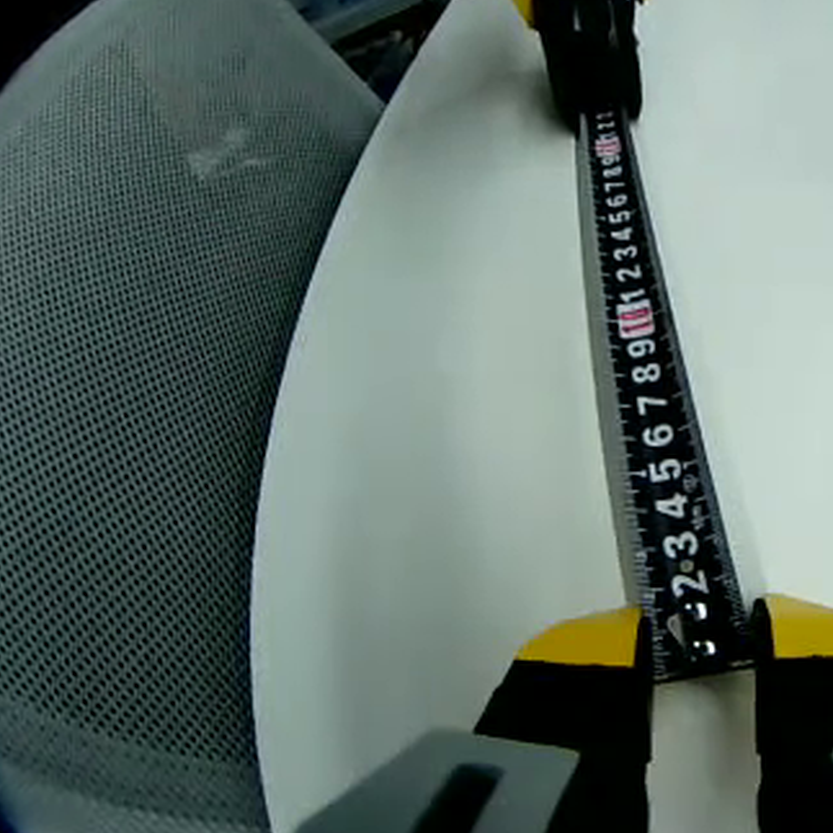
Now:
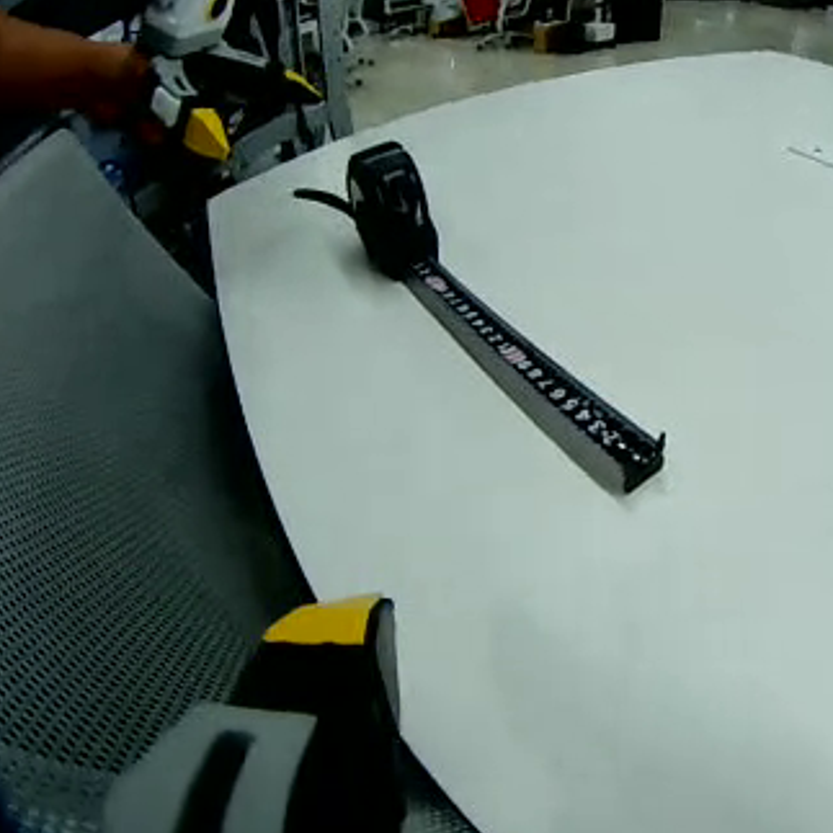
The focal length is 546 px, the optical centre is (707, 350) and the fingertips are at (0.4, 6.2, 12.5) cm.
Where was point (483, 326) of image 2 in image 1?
[626, 247]
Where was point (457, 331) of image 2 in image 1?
[589, 245]
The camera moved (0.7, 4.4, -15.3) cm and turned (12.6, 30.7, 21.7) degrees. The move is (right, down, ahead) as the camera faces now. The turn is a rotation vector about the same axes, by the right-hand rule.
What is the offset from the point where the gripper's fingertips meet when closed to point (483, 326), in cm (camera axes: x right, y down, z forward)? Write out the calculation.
Match in image 1: (626, 247)
Lens distortion: small
With the camera's turn undone = (626, 247) rotated by (-12.6, -30.7, -21.7) degrees = (253, 471)
Shift in x = 253 - 483 = -230 px
Pixels from centre = 253 - 707 = -454 px
Depth = (focal length * move right - pixels from centre * move ahead) / shift = (546 * 0.7 - (-454) * (-15.3)) / (-230) = (382.2 - 6946.2) / (-230) = -6564 / (-230) = 28.5 cm
Right of the camera ≈ -12.5 cm
Down from the camera ≈ -1.3 cm
Offset = (right, down, depth) - fingertips = (-12.5, -1.3, 28.5) - (0.4, 6.2, 12.5) = (-12.9, -7.5, 16.0) cm
Between the fingers? no
